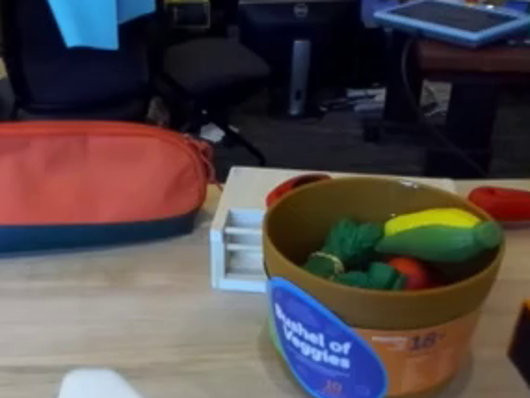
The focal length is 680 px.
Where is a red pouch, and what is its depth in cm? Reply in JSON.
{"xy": [66, 181], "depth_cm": 55.0}
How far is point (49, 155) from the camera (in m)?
0.545
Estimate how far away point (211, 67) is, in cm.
246.4
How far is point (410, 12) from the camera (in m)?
1.601
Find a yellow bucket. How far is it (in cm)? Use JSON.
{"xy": [374, 341], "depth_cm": 36.4}
